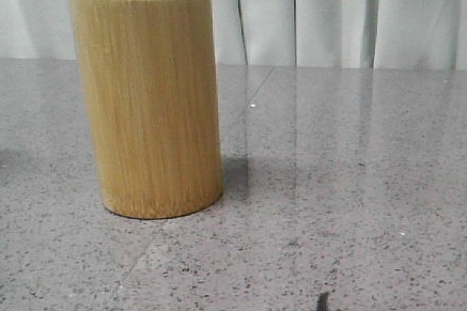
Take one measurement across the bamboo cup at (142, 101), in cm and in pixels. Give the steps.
Physical span: about 7.6 cm
Edge pixels: (87, 106), (216, 96)
Span in pixels = sqrt((216 - 87)^2 + (106 - 96)^2) = 129 px
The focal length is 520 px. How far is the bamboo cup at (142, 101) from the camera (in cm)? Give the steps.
Depth = focal length * physical span / span in pixels = 520 * 7.6 / 129 = 30.6 cm
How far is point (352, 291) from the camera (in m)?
0.27
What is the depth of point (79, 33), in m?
0.29
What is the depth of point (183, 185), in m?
0.33
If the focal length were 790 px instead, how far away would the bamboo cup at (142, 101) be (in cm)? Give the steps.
Depth = focal length * physical span / span in pixels = 790 * 7.6 / 129 = 46.5 cm
